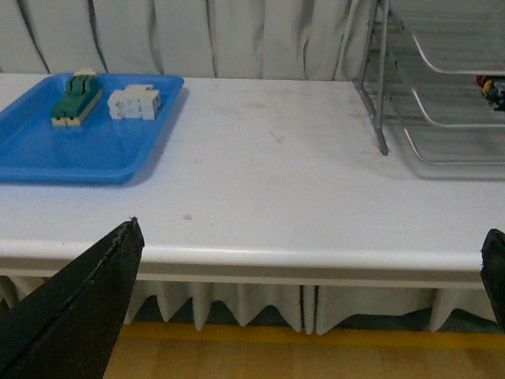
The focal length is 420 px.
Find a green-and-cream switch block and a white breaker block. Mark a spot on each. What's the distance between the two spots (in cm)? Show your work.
Green-and-cream switch block: pixel (76, 98), depth ≈ 69.4 cm
White breaker block: pixel (133, 102), depth ≈ 67.8 cm
Gap across the image ≈ 10.1 cm
Depth gap = 69.4 − 67.8 = 1.6 cm
Total distance = √(gap across the image² + depth gap²) = √(10.1² + 1.6²) = 10.2 cm
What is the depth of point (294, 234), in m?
0.47
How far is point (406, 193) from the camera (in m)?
0.54
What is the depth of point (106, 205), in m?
0.51
